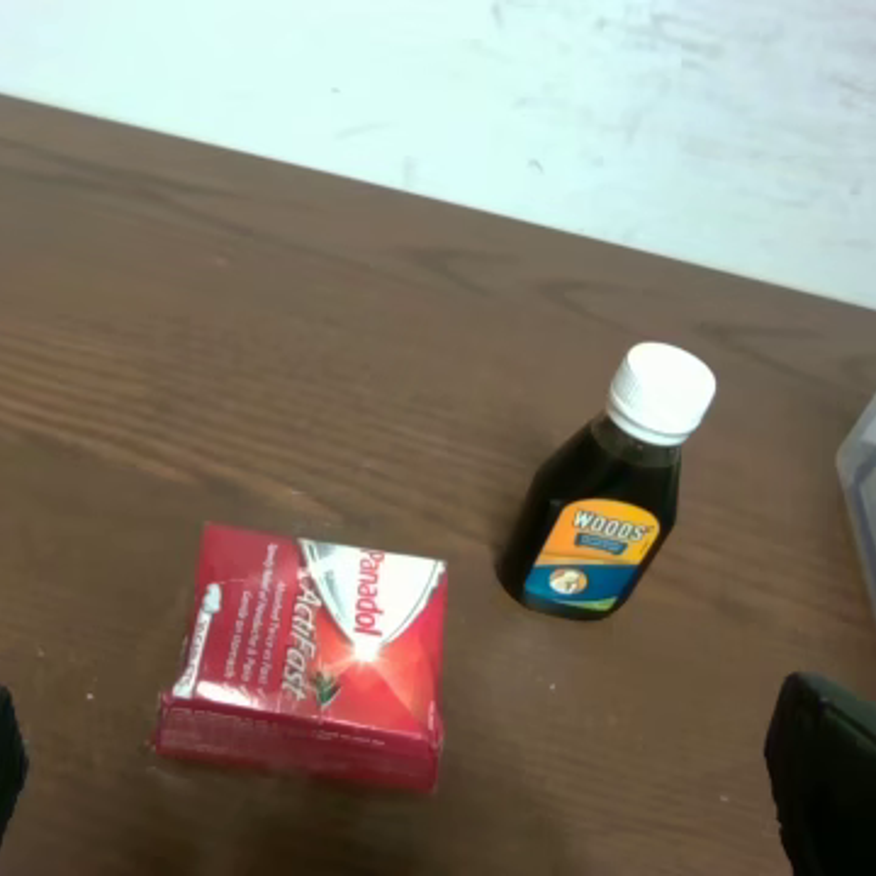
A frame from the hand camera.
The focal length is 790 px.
I'm about to grab the white cap at x=665, y=380. How wide is it? (Unit: mm) Leave out the unit.
Answer:
29
To grasp the red box at x=307, y=689, what opening width is needed? (Unit: mm) Leave out the unit.
Answer:
76
The red box at x=307, y=689 is how far from the camera? (Unit: mm) Leave out the unit.
Answer:
232
